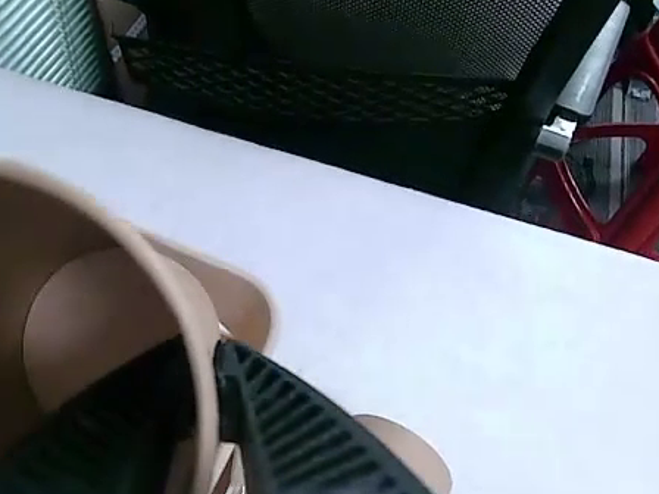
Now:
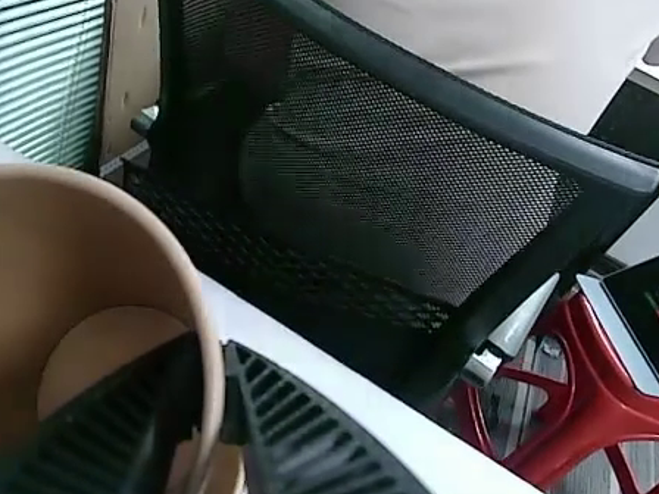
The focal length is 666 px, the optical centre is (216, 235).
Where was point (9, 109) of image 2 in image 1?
[0, 21]
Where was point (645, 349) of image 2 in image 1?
out of view
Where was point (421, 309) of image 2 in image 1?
[474, 95]
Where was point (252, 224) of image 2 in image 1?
[266, 61]
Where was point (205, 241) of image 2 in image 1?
[224, 96]
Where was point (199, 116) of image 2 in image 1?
out of view
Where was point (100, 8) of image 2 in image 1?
out of view
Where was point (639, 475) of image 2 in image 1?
out of view
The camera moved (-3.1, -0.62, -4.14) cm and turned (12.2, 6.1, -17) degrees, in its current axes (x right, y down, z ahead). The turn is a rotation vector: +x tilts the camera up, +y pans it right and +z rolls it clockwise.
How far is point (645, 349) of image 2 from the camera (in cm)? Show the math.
Same point in image 1: out of view, so can't triangulate
Depth by eye: about 102.1 cm
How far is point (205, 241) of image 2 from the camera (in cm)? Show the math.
Same point in image 1: (224, 96)
Lens distortion: small
Corrected for the turn = (224, 96) rotated by (-12.2, -6.1, 17) degrees = (173, 236)
Parallax in x = 173 - 205 = -32 px
Pixels from centre = 173 - 216 = -43 px
Depth = (focal length * move right - pixels from centre * move ahead) / parallax = (666 * (-3.1) - (-43) * (-4.14)) / (-32) = (-2064.6 - 178.02) / (-32) = -2242.62 / (-32) = 70.1 cm
